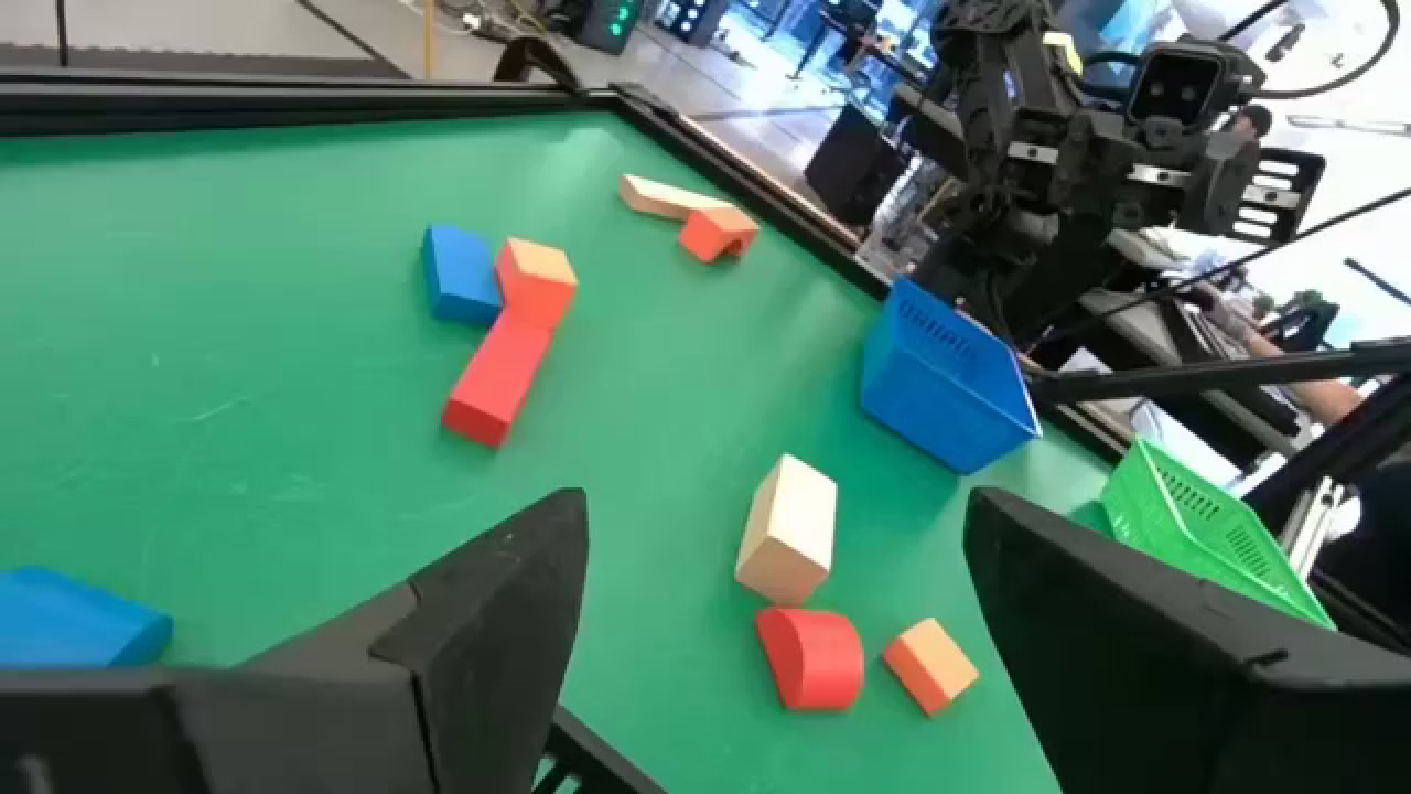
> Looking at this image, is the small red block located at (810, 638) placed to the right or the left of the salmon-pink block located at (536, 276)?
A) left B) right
B
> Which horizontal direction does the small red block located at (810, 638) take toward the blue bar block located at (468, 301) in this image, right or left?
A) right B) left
B
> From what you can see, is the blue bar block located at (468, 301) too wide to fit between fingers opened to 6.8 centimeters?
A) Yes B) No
B
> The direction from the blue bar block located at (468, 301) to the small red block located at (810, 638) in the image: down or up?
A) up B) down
B
